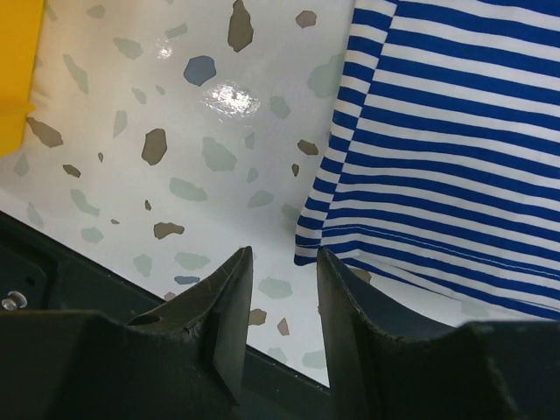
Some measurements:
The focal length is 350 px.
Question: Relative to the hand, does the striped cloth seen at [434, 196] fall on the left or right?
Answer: Right, that's it.

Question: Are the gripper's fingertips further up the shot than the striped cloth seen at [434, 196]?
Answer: No.

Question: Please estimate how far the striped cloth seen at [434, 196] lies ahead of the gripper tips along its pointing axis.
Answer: I'd say 29 millimeters.

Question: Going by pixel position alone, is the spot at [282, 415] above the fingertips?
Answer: No.

